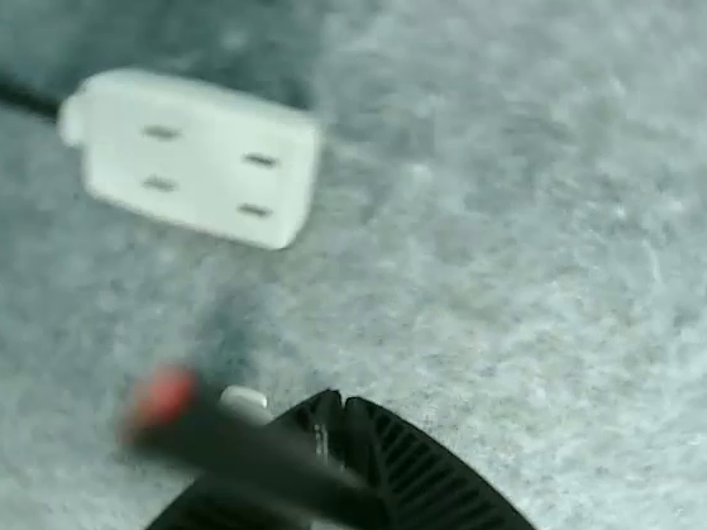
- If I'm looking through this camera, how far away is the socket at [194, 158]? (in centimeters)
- 13 centimeters
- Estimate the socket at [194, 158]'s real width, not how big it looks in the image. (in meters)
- 0.03 meters
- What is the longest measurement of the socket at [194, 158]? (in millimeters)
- 59 millimeters
